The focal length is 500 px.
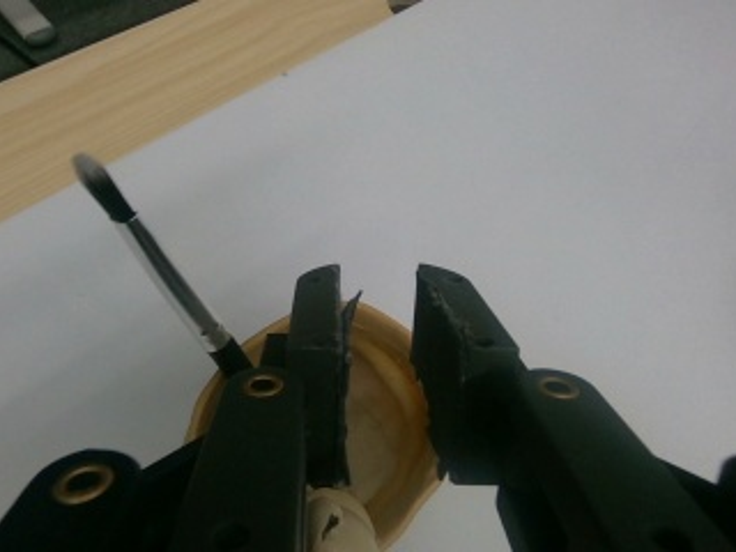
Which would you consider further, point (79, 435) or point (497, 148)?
point (497, 148)

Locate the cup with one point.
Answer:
(378, 403)

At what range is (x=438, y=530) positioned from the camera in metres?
0.204

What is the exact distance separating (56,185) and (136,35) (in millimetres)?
117

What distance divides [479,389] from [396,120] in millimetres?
239

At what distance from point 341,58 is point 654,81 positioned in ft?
0.742

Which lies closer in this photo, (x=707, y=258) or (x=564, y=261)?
(x=564, y=261)

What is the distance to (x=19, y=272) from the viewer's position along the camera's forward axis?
0.205m

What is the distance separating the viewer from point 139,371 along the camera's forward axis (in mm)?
201

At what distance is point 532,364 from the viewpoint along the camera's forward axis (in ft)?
0.806

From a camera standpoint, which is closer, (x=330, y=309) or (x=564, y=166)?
(x=330, y=309)

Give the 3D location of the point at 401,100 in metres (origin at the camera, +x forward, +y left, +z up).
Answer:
(0.300, -0.019, 0.105)

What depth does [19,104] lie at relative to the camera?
0.263m

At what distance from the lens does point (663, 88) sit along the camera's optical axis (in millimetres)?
362

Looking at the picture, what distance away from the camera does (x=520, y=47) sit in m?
0.346

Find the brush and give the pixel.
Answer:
[148,256]

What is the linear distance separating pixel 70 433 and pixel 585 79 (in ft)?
1.197

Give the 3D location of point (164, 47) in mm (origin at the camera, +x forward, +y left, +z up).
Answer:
(302, 127, 143)

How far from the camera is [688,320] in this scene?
28.0 centimetres
